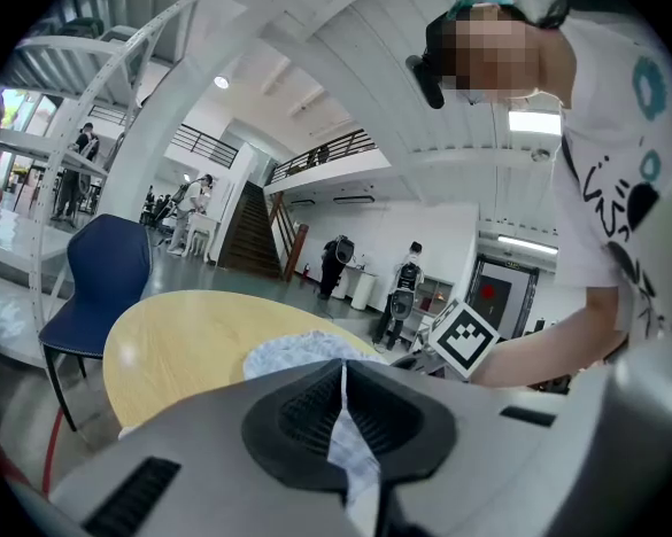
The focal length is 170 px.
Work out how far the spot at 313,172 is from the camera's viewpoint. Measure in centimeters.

About 378 cm from the camera.

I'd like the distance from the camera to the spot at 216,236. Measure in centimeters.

I'd say 263 cm.

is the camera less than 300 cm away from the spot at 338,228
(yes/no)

no

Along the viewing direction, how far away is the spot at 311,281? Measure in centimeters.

Maybe 461 cm.

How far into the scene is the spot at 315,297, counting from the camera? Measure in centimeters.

Close to 301 cm.

